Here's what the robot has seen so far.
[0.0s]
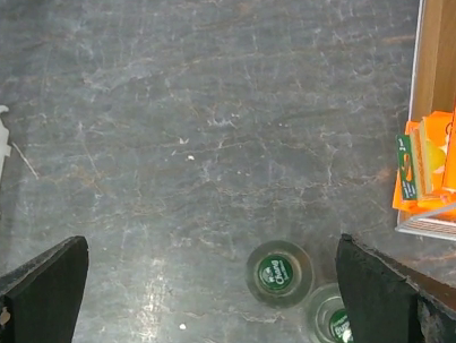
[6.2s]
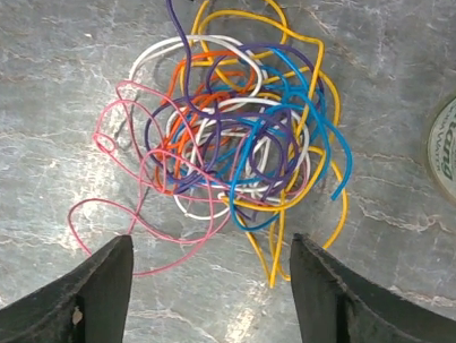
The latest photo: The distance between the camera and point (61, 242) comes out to 0.254 m.
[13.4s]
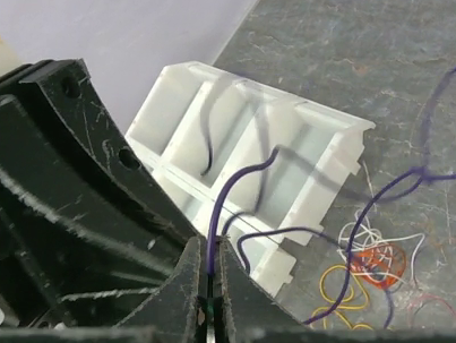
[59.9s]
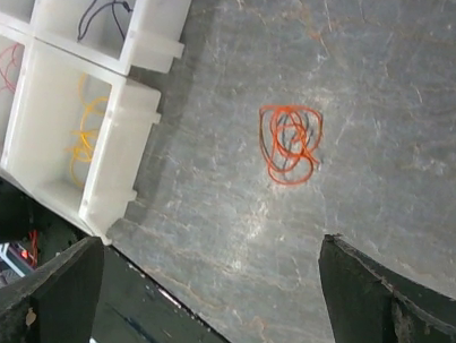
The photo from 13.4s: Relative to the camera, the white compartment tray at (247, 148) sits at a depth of 0.574 m.
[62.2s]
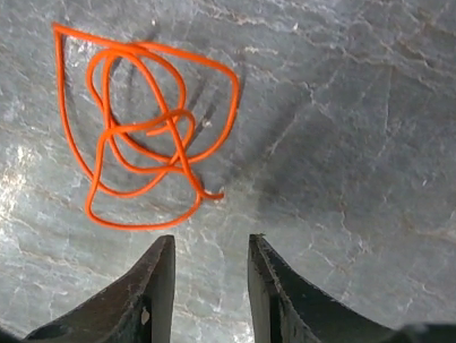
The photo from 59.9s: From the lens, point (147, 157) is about 0.477 m away.
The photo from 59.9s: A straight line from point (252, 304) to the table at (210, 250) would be 0.069 m long.
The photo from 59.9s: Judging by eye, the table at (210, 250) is 0.448 m from the camera.
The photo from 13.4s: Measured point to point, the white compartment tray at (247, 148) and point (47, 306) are 0.425 m apart.
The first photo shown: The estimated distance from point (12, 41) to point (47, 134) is 0.162 m.
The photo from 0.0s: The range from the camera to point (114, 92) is 0.596 m.
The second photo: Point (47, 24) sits 0.238 m from the camera.
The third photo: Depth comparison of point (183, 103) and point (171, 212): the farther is point (183, 103).
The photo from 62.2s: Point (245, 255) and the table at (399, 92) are 0.078 m apart.
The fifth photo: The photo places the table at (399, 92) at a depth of 0.130 m.
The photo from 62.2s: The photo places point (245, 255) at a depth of 0.167 m.
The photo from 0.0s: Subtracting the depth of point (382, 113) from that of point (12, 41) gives 0.113 m.
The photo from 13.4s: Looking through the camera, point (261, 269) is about 0.500 m away.
